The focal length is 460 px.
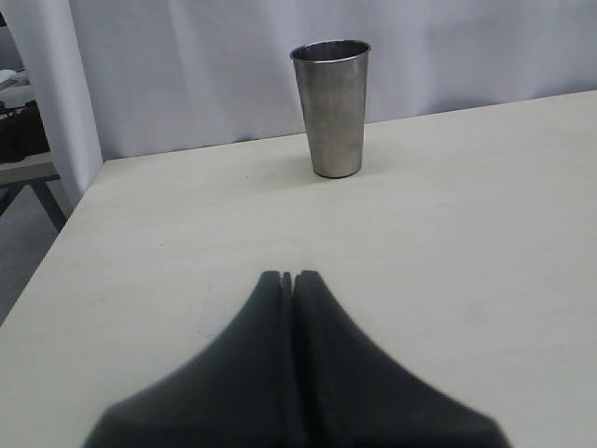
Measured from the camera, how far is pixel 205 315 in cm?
38.3

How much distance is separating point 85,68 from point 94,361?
41.6 cm

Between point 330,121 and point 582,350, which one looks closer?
point 582,350

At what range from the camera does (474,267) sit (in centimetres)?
39.0

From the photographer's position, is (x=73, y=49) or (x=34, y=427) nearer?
(x=34, y=427)

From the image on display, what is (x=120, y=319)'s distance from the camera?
39.3 cm

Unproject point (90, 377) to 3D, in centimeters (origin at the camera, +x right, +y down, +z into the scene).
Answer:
(-15.4, 13.0, 34.6)

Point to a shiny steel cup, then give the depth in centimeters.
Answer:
[333, 106], 50.0 centimeters

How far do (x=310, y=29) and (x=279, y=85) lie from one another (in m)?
0.085

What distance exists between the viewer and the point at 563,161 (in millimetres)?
512

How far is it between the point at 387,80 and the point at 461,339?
16.80 inches

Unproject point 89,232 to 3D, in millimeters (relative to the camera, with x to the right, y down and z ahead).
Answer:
(-234, 33, 521)

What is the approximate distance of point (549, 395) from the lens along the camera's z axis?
28.7 cm

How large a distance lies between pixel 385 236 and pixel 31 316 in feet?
1.082

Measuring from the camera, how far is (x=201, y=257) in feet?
1.488

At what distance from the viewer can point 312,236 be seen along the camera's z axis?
45.8 cm

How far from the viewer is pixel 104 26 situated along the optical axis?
0.589 metres

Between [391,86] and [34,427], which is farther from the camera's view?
[391,86]
